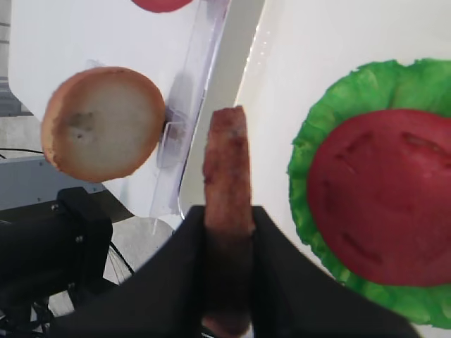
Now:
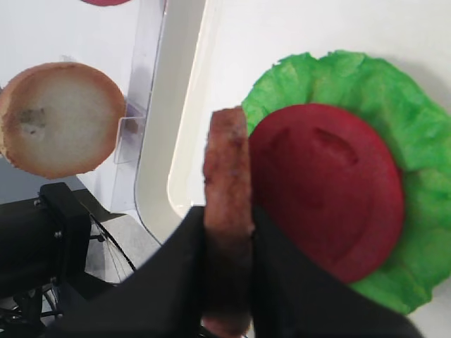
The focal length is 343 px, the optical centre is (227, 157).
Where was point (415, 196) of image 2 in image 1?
out of view
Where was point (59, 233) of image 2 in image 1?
[80, 237]
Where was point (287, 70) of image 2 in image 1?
[366, 77]
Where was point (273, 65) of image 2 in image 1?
[351, 72]
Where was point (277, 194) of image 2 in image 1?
[355, 199]
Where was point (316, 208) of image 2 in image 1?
[403, 212]
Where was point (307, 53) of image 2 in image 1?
[394, 61]
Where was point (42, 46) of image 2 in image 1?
[65, 51]
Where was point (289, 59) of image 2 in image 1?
[370, 66]
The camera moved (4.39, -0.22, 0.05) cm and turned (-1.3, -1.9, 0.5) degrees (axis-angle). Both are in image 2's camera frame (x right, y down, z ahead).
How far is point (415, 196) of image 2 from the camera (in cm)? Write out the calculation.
In image 1: out of view, so can't triangulate
Depth ≈ 12.8 cm
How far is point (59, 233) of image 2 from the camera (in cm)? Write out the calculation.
In image 1: (80, 237)
Lens distortion: small
Without the rotation = (80, 237) rotated by (1.3, 1.9, -0.5) degrees = (95, 229)
Shift in x = 95 - 59 = 36 px
Pixels from centre = 95 - 227 = -132 px
Depth = (focal length × move right - pixels from centre × move ahead) / shift = (343 × 4.39 - (-132) × 0.05) / 36 = (1505.77 - (-6.6)) / 36 = 1512.37 / 36 = 42.0 cm
